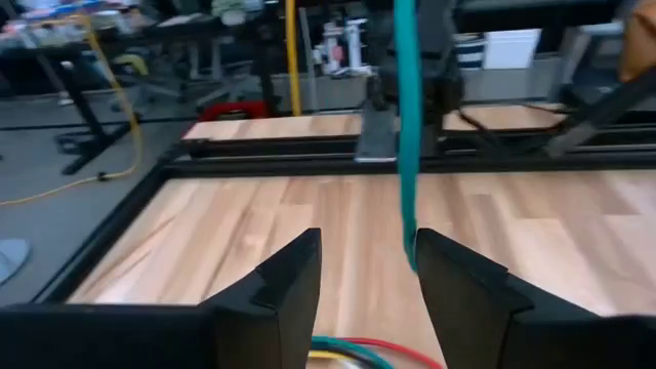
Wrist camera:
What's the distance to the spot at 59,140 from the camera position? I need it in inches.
97.0 inches
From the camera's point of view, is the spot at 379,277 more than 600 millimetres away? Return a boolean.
false
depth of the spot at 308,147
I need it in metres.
0.482 metres
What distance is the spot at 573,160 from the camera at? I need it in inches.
15.4 inches
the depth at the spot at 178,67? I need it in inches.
122.9 inches
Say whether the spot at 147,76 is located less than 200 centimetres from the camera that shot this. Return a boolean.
false
